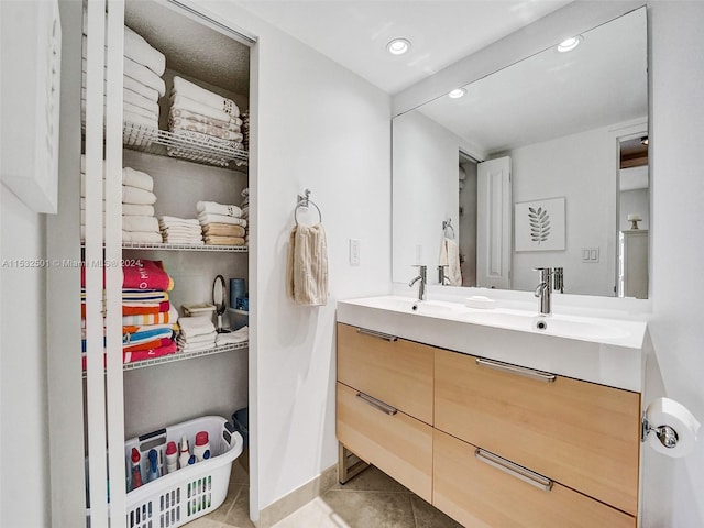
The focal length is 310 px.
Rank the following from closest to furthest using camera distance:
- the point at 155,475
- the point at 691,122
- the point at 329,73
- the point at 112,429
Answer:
the point at 112,429 < the point at 691,122 < the point at 155,475 < the point at 329,73

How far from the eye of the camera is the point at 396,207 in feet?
6.61

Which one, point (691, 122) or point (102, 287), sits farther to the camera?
point (691, 122)

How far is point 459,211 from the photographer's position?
179 cm

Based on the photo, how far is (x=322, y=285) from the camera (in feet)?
4.84

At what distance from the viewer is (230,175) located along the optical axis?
177 cm

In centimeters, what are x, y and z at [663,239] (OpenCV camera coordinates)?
(114, -9, 113)

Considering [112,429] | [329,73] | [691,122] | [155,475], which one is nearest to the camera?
[112,429]

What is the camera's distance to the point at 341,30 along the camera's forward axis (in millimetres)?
1451

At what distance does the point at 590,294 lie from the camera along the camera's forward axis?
51.7 inches

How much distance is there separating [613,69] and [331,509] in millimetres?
2287

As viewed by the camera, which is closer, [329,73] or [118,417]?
[118,417]

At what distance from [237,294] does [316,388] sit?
0.66m

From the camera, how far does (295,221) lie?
149 cm

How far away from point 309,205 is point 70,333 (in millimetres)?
1123

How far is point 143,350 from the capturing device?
4.03ft

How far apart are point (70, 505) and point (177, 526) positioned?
3.52 ft

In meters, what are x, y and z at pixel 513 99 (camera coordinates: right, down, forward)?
(0.81, -0.83, 1.57)

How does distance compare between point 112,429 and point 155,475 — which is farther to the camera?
point 155,475

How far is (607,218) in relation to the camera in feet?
4.23

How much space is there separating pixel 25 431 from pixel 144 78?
133 cm

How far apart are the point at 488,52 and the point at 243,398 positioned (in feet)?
7.62

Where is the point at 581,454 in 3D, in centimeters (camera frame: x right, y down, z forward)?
(64, 53, 87)
